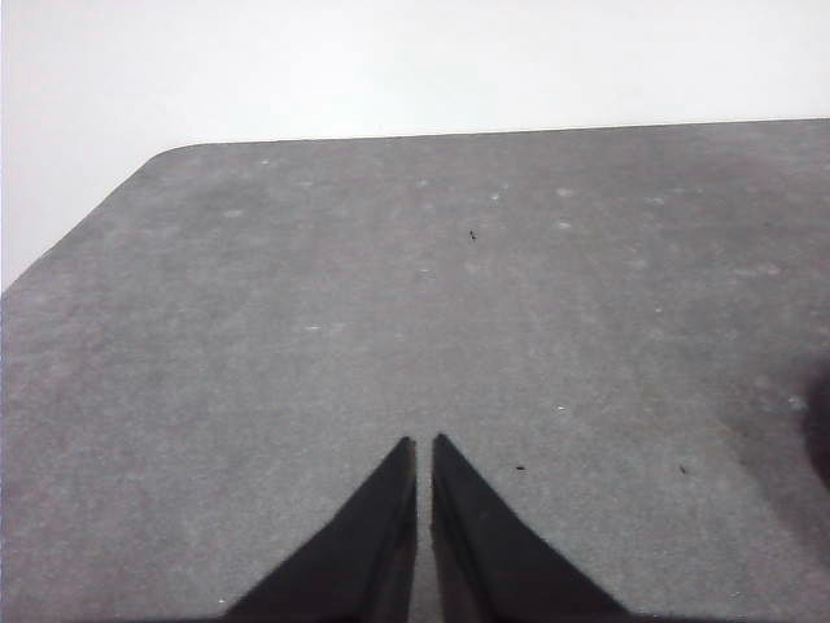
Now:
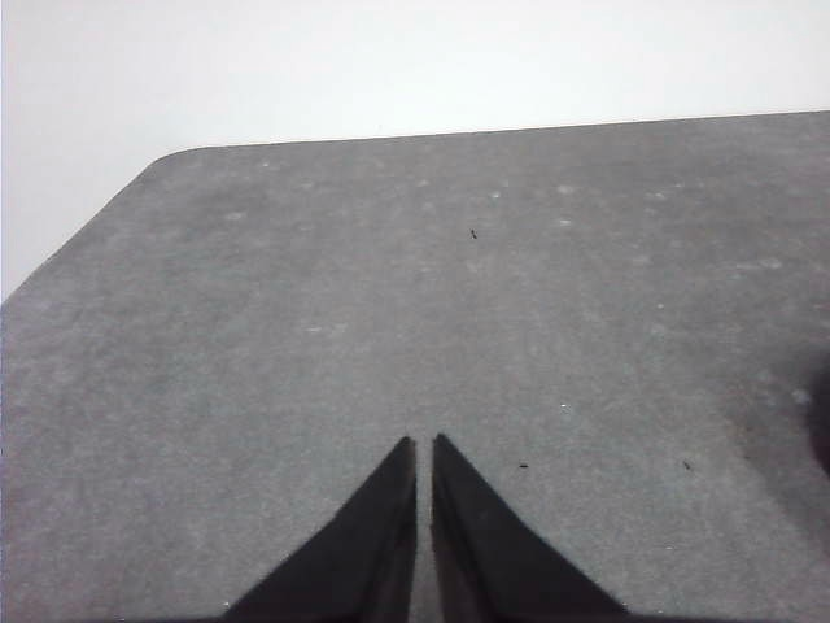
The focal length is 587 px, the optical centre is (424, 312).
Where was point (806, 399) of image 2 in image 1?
[802, 405]
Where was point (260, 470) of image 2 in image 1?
[256, 468]
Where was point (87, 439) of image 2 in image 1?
[83, 434]
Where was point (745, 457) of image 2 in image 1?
[741, 462]
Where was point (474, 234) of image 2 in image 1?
[473, 235]
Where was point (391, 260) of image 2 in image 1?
[389, 260]
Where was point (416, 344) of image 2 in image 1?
[415, 344]
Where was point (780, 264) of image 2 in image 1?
[777, 270]
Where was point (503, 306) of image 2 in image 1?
[502, 308]
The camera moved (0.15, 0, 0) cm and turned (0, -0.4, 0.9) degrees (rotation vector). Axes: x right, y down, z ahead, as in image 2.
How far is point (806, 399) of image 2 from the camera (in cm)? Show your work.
In image 1: (802, 405)
Lens distortion: small
With the camera's turn undone = (802, 405) rotated by (0, 0.4, -0.9) degrees = (809, 399)
Disparity in x = 809 − 806 = 3 px, too small to triangulate
Estimated depth ≈ 29.8 cm
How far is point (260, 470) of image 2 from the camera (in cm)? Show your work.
In image 1: (256, 468)
Lens distortion: small
With the camera's turn undone = (256, 468) rotated by (0, 0.4, -0.9) degrees = (263, 470)
Disparity in x = 263 − 260 = 3 px, too small to triangulate
Estimated depth ≈ 27.8 cm
